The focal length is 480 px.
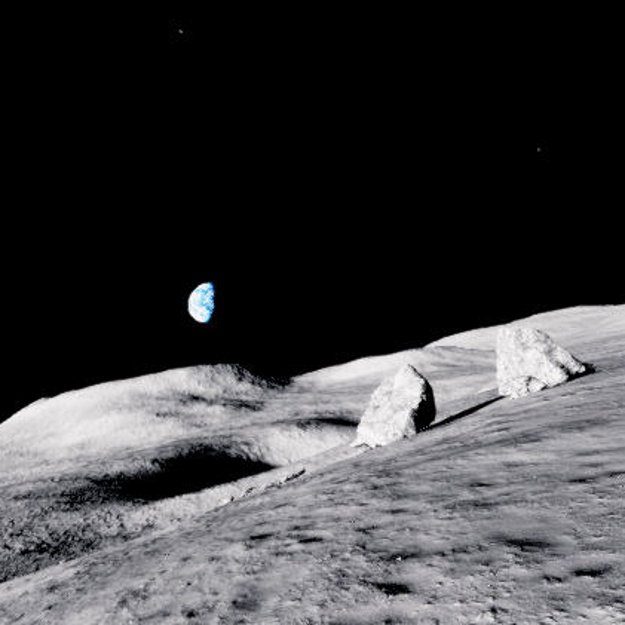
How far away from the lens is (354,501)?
12.5 meters

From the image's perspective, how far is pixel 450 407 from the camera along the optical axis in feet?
208

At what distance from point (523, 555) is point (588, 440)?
23.4 feet

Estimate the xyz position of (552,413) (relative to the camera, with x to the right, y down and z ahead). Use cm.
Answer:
(924, 391, 1843)

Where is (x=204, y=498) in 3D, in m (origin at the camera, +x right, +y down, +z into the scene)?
(-15.52, 26.70, 69.17)

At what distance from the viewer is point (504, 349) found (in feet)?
132

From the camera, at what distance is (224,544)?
1202cm

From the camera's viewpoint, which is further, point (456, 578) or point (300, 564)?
point (300, 564)

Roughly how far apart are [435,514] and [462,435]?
483 inches

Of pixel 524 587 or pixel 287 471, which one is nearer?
pixel 524 587

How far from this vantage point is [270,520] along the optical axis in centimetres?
1384

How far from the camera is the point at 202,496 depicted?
70.4 metres

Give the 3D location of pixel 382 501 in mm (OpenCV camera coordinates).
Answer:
(1673, 4537, 11577)

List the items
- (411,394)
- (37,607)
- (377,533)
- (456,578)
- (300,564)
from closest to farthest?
(456,578) → (300,564) → (377,533) → (37,607) → (411,394)

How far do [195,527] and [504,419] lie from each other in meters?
13.7

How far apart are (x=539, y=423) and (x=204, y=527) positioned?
12.5m

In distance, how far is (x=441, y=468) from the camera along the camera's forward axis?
13.7 meters

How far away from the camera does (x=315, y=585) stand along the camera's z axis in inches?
279

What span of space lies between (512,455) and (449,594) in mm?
8019

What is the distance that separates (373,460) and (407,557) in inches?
751

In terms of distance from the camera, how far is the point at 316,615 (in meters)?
6.03

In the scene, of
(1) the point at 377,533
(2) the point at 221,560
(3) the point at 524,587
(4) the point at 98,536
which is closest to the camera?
(3) the point at 524,587

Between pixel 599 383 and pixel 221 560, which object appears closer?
pixel 221 560
